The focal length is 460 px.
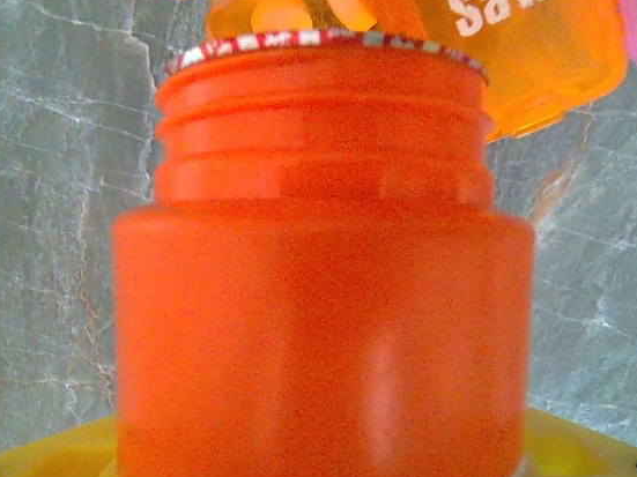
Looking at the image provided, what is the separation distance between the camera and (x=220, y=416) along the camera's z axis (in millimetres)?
49

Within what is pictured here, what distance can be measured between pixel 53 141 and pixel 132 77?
29 mm

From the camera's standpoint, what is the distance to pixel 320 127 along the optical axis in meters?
0.05

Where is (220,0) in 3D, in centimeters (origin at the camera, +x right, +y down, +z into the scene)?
(-1.6, -3.9, 7.4)

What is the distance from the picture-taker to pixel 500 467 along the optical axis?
0.06 meters

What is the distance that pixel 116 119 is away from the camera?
0.11 m

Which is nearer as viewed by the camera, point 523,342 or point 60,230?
point 523,342

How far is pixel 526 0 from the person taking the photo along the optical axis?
2.52 inches

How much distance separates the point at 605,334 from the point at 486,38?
0.08 meters

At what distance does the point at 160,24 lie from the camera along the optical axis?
3.77 inches

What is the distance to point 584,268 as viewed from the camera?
10.5 centimetres

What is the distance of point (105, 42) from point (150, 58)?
0.035ft

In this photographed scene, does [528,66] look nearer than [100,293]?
Yes

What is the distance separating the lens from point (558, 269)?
0.11 m

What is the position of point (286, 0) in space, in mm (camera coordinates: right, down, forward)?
(-5, -40, 77)

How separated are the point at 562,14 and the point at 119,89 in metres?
0.09

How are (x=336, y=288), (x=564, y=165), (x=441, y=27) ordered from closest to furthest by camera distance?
(x=336, y=288) → (x=441, y=27) → (x=564, y=165)

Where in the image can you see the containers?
(506, 36)

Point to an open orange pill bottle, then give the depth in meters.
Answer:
(321, 314), 0.047 meters
